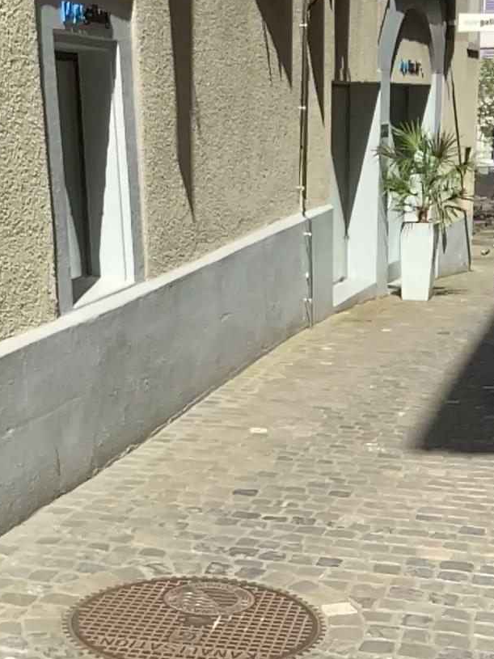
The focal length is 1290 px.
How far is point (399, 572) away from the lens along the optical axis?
3.89 m

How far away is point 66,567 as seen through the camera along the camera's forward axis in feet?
12.7

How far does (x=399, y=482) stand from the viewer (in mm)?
4900

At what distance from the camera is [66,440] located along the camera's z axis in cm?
479

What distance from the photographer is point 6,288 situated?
4.37 m

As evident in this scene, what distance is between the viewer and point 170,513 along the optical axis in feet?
14.6

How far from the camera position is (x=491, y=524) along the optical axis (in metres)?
4.40

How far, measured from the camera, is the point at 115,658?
10.4 feet
